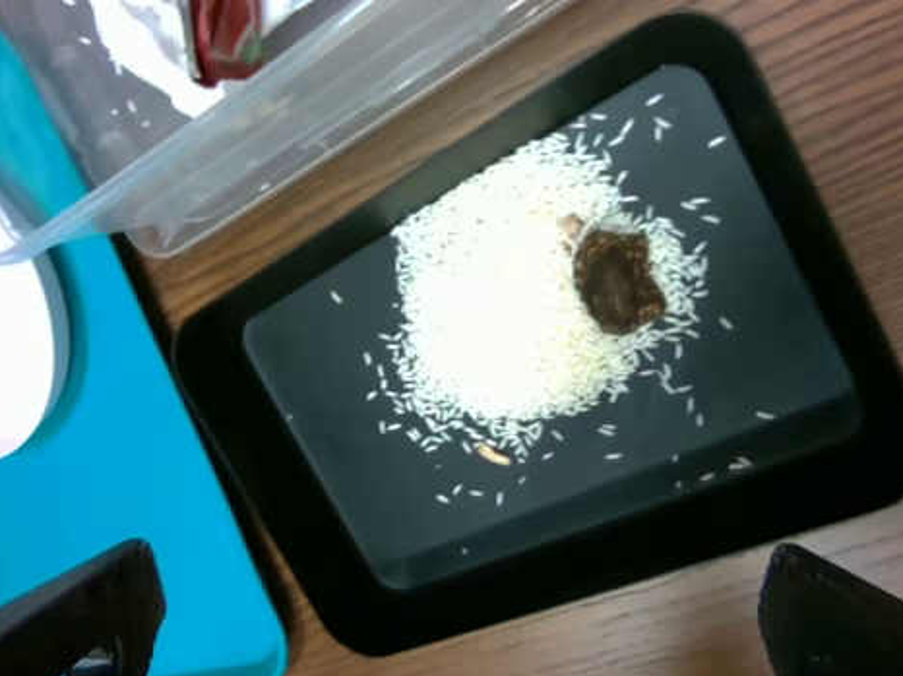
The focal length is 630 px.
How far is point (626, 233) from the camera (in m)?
0.257
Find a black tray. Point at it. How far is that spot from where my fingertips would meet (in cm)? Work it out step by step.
Where the fingertips would meet: at (456, 577), depth ~ 9.5 cm
Black tray: at (417, 570), depth ~ 33.1 cm
Forward = object depth - fingertip depth = 33.1 - 9.5 = 23.6 cm
Right of the fingertips ~ -2.1 cm
Down from the fingertips ~ 8.3 cm
Distance = sqrt(forward**2 + right**2 + down**2) = sqrt(23.6**2 + (-2.1)**2 + 8.3**2) = 25.1 cm
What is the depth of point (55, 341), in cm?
35.1
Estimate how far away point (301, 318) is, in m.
0.315
